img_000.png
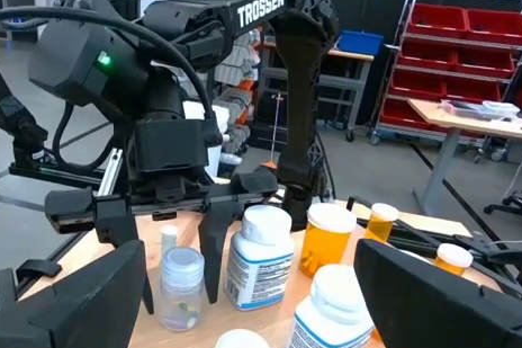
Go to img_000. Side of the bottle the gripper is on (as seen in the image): left
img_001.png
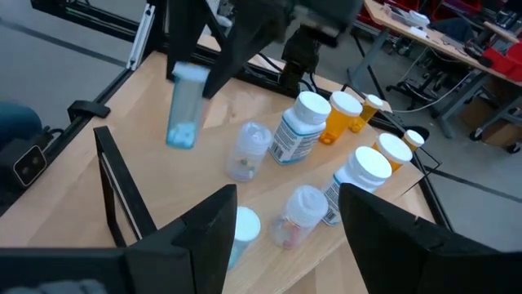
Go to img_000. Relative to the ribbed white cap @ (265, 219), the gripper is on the left.
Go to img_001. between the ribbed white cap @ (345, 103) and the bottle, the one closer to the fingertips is the bottle.
